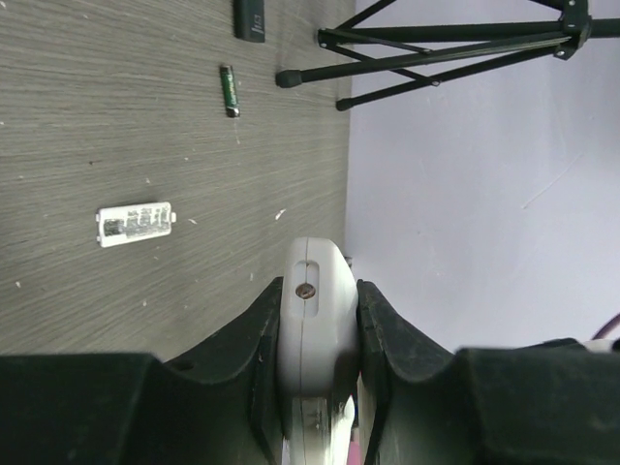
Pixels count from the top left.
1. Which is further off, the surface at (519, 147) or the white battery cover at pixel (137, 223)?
The surface at (519, 147) is further away.
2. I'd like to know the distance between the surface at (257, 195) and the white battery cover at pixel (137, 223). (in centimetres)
I get 17.4 centimetres.
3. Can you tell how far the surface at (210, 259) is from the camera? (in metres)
0.375 metres.
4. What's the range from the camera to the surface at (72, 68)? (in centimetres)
Roughly 22.9 centimetres.
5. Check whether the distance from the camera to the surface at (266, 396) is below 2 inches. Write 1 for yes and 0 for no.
0
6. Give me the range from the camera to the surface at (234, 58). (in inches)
14.7 inches or so.
